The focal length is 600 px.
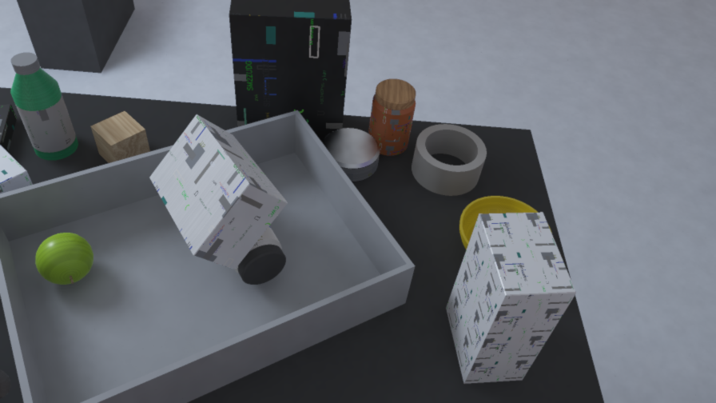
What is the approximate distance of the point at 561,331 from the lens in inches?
28.42

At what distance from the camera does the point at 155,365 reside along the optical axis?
64.5 cm

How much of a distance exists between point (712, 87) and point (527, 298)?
206.4 centimetres

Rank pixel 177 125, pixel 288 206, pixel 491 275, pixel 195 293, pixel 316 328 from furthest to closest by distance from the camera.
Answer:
pixel 177 125 → pixel 288 206 → pixel 195 293 → pixel 316 328 → pixel 491 275

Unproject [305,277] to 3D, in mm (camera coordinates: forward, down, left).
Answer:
(739, 94, 64)

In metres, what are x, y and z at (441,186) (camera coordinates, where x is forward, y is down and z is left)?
(0.849, -0.021, -0.118)

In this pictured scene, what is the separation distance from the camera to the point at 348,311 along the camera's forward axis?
668 mm

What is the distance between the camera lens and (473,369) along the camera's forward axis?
2.103 ft

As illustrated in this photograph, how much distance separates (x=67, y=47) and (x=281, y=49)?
137.0 centimetres

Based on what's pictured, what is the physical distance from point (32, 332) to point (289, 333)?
285 millimetres

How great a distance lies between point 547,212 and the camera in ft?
2.804

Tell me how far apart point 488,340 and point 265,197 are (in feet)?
0.882

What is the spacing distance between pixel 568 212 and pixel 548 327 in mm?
1186

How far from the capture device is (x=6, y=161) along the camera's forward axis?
0.731 metres

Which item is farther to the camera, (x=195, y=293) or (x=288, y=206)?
(x=288, y=206)

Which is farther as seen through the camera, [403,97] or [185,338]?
[403,97]

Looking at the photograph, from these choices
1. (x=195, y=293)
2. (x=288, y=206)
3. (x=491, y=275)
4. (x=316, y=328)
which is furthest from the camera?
(x=288, y=206)

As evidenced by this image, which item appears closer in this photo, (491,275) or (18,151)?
(491,275)

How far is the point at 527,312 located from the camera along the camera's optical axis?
564 mm

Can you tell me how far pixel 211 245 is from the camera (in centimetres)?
62.8

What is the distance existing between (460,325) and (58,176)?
0.570 meters

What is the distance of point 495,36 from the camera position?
7.557 feet

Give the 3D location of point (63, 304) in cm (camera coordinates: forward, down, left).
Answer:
(68.5, 11.7, 33.5)
